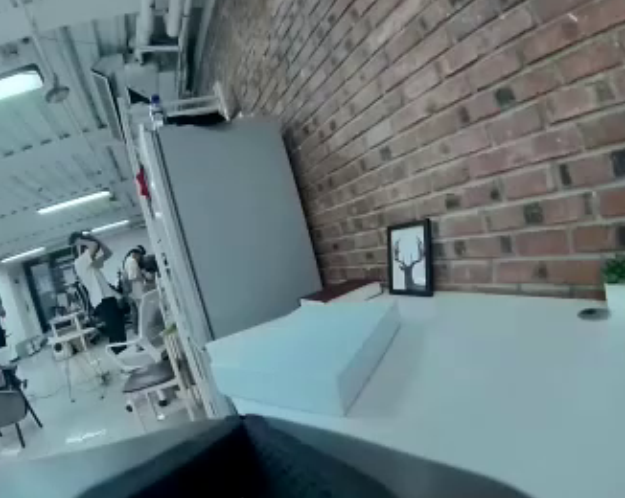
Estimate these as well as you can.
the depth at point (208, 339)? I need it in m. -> Maybe 0.95 m.
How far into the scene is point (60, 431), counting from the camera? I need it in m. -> Approximately 1.64 m.
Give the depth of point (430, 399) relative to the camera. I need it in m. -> I'd say 0.36 m.
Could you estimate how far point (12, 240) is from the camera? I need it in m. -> It's 2.77 m away.
